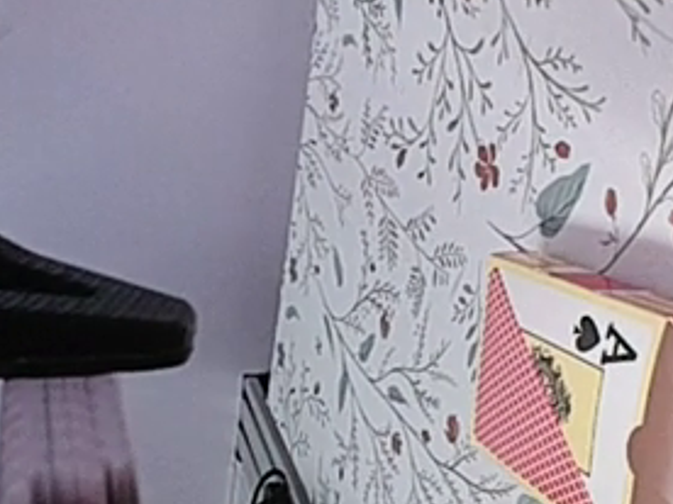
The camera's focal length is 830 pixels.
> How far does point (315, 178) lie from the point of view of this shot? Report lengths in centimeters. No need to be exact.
Point (315, 178) sits about 50 centimeters away.
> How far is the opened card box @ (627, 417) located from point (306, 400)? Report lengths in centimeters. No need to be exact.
About 33 centimeters apart.
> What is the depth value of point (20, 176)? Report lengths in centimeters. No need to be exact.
I'd estimate 54 centimeters.
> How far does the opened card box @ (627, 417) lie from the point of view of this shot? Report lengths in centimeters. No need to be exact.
Estimated at 19 centimeters.
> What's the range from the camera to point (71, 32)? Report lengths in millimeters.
Maybe 518 millimeters.
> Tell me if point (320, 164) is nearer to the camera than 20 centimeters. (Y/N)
N
